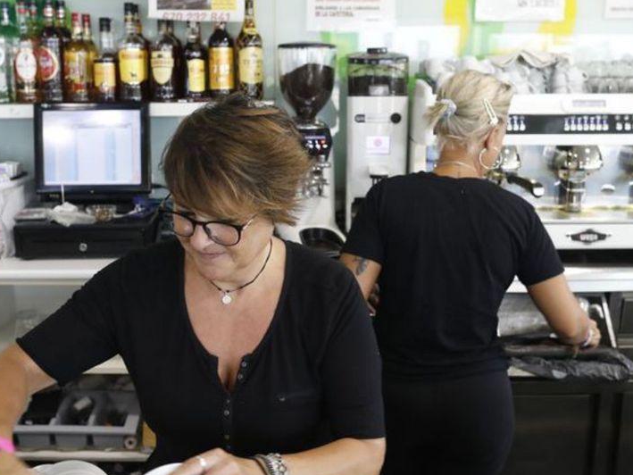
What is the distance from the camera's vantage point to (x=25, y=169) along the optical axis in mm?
3270

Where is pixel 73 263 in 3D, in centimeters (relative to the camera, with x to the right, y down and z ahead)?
(-84, 9, 278)

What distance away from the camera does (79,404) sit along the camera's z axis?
299cm

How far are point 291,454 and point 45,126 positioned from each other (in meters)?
1.99

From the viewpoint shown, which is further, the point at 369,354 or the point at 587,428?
the point at 587,428

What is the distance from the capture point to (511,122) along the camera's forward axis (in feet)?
8.78

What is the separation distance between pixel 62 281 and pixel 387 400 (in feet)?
4.03

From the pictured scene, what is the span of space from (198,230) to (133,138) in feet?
5.93

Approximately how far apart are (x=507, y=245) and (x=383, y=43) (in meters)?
1.48

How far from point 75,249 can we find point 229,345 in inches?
60.6

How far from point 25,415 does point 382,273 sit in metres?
1.63

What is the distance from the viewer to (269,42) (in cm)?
319

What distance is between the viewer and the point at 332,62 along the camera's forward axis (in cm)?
299

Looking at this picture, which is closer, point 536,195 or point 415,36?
point 536,195

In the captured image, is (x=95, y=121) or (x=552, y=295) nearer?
(x=552, y=295)

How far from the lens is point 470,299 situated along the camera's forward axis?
198cm

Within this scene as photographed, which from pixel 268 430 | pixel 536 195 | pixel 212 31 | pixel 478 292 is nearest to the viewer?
pixel 268 430

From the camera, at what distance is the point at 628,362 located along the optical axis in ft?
8.26

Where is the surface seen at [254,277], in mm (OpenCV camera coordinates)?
(-112, 72, 1471)

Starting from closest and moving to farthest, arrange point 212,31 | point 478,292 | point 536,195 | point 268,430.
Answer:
point 268,430
point 478,292
point 536,195
point 212,31

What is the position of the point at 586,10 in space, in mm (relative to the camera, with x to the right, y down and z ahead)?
(1041, -877, 3195)

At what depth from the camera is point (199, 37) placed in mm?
3013

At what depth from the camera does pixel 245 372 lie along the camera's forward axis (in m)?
1.43
